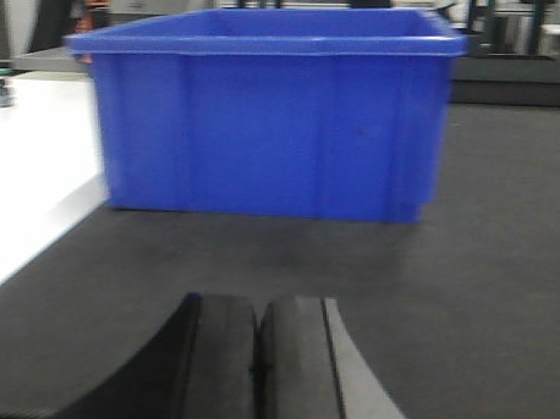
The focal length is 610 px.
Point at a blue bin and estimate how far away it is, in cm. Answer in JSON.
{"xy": [251, 111], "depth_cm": 57.6}
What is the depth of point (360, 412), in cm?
8.5
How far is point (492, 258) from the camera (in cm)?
51.0
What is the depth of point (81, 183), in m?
0.70
